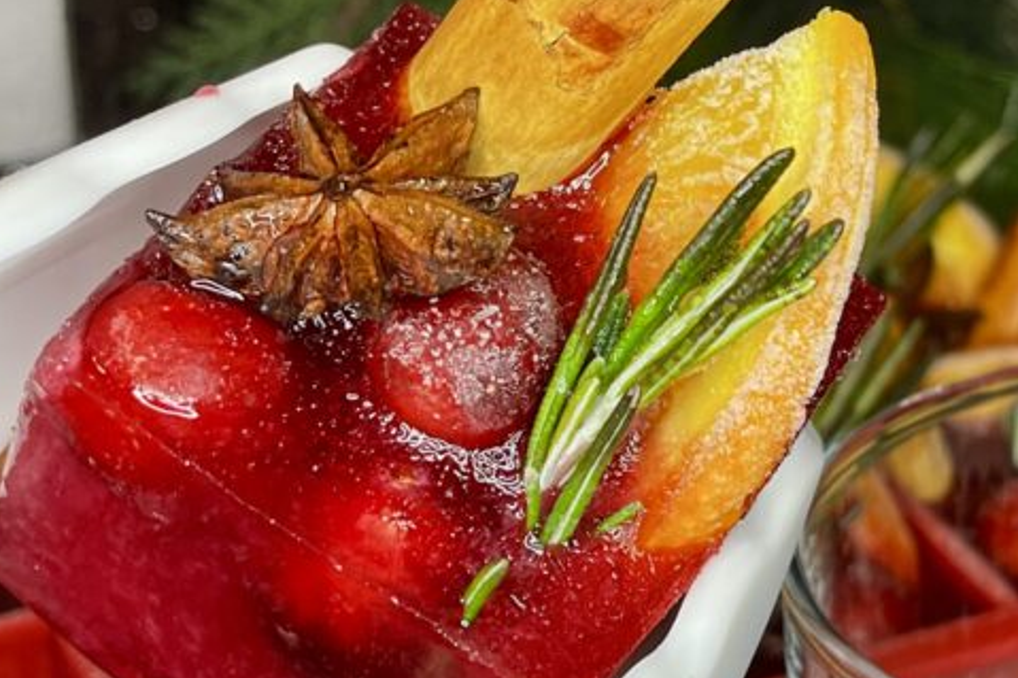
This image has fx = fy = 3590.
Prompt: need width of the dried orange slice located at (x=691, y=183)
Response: Just about 2.0cm.

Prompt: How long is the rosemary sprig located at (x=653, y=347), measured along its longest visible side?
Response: It's 4.4cm long.

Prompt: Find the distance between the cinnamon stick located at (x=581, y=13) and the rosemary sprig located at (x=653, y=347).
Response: Straight line: 2.8cm.

